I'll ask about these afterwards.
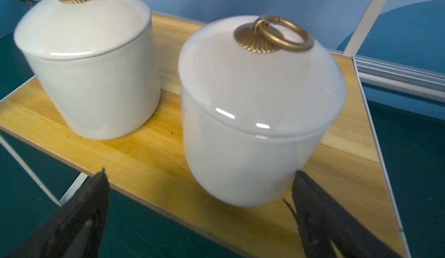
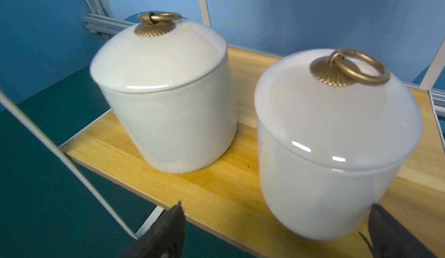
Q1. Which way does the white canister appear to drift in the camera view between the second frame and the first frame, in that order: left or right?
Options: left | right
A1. left

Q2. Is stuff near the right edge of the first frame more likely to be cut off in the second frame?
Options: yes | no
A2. yes

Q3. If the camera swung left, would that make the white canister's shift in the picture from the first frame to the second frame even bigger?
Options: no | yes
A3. yes

